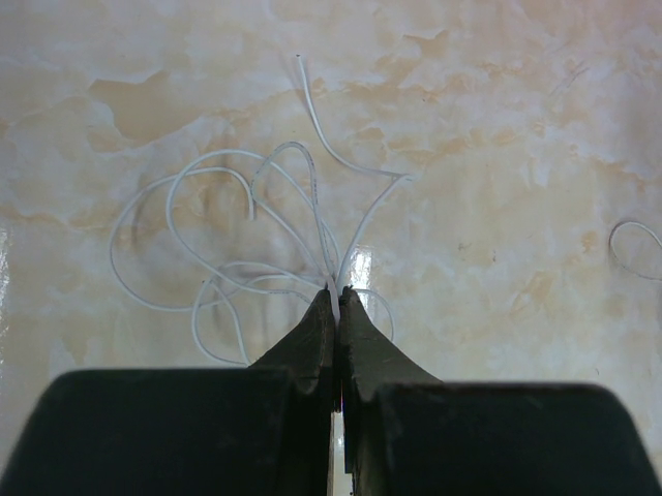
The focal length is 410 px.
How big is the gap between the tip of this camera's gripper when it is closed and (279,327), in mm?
52

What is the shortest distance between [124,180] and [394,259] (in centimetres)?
13.0

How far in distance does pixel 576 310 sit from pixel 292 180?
0.637 feet

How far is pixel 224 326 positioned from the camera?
7.14 inches

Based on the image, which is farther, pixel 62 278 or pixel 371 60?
pixel 371 60

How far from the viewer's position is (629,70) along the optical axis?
0.27 metres

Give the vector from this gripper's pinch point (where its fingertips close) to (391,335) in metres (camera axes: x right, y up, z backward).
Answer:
(0.028, -0.026, -0.059)

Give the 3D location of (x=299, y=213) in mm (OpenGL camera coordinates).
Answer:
(-17, 17, -192)

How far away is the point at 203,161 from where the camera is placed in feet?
0.58

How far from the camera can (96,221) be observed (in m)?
0.16

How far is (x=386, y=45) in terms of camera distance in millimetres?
207

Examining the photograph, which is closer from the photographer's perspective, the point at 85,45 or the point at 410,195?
the point at 85,45

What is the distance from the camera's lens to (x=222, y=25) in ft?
0.59

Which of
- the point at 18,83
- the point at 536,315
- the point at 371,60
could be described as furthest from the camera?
the point at 536,315

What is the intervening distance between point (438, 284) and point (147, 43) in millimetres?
179

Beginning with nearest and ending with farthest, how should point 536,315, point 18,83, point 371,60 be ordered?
point 18,83 < point 371,60 < point 536,315

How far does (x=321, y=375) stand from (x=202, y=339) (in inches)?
4.64

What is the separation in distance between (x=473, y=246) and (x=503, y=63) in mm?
108

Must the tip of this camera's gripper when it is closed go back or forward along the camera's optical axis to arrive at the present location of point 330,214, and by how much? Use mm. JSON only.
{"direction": "forward", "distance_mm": 48}

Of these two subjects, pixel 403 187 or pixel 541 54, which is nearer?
pixel 403 187

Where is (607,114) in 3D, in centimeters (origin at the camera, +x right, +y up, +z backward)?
(17.6, 8.7, -25.9)

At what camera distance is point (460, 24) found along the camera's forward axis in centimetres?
22.2

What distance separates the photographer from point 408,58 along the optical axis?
211 millimetres

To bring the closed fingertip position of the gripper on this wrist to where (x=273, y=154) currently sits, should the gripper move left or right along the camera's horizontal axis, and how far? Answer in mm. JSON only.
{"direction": "left", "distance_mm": 30}

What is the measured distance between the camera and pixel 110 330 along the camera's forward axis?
0.17 m

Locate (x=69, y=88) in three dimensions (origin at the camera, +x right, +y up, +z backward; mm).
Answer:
(-108, 65, -161)

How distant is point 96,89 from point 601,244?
0.29 meters
